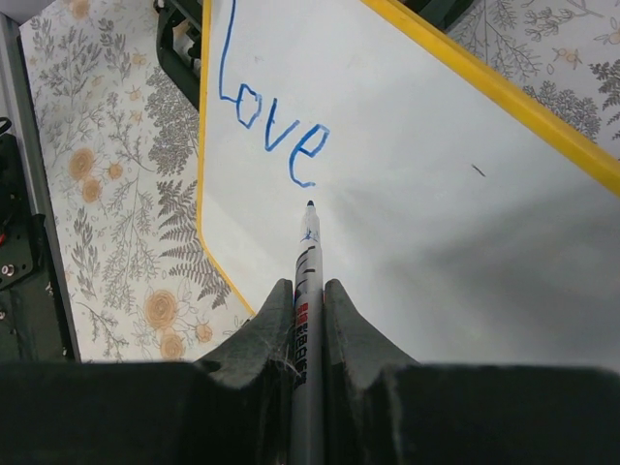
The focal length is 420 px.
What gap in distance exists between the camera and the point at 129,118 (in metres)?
0.490

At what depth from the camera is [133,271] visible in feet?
1.474

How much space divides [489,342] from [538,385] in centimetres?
15.1

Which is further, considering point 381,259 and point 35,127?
point 35,127

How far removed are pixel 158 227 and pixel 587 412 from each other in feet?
1.499

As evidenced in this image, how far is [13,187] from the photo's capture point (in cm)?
51.6

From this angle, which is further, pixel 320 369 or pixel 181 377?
pixel 320 369

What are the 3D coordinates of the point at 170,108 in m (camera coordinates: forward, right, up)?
(0.472, -0.158, 0.139)

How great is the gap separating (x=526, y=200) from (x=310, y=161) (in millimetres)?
110

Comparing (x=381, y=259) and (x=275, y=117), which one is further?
(x=275, y=117)

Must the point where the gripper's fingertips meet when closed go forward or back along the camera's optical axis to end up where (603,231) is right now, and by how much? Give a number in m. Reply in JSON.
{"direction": "back", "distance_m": 0.030}

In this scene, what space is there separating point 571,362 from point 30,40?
71.8cm

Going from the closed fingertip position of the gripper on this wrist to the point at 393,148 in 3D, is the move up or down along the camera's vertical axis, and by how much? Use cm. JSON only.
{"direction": "up", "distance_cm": 5.4}

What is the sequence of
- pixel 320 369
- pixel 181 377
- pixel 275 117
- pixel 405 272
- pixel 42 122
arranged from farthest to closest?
1. pixel 42 122
2. pixel 275 117
3. pixel 405 272
4. pixel 320 369
5. pixel 181 377

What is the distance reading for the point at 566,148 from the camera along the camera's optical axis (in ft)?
0.388

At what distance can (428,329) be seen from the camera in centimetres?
19.3

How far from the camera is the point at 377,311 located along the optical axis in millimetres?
221

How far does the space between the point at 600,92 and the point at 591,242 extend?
27.9 centimetres

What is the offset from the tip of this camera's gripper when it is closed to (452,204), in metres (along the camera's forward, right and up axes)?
(0.007, 0.053, 0.030)

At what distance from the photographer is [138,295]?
441 mm

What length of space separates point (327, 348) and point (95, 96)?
0.539 metres

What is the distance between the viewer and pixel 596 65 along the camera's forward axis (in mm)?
335

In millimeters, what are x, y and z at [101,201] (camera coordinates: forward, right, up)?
(482, -240, 35)

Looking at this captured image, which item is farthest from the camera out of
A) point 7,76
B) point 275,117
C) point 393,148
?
point 7,76

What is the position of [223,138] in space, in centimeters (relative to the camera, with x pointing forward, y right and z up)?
(27.6, -5.7, 6.2)

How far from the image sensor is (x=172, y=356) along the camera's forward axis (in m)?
0.414

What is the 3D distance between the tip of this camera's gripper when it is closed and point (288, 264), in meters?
0.131
